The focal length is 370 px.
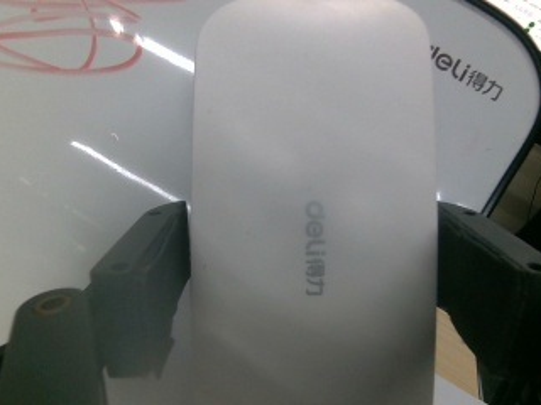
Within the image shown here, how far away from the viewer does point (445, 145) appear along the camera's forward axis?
117 mm

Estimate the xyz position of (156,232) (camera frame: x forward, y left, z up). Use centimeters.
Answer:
(8.1, 2.5, -0.7)

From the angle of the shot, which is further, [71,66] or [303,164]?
[71,66]

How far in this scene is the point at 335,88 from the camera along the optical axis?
8.7cm

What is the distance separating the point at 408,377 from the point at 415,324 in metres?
0.013

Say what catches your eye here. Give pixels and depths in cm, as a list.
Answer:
- eraser (313,127): 8.6 cm
- scribble (51,39): 12.4 cm
- board (43,169): 12.3 cm

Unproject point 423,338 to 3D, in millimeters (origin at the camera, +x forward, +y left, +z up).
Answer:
(86, -36, -32)

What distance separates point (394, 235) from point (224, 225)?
40 mm

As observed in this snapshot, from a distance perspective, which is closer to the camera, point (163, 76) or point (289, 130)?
point (289, 130)

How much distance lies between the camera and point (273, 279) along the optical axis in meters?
0.085

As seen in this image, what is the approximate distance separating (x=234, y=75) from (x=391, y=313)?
0.068m

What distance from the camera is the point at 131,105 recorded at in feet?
0.405

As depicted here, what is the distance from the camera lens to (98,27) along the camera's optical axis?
12.4cm

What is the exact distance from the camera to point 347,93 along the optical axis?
0.087m

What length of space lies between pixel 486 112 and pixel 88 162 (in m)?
0.131

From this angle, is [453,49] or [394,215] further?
[453,49]

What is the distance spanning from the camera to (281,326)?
0.277ft

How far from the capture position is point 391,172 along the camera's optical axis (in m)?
0.086
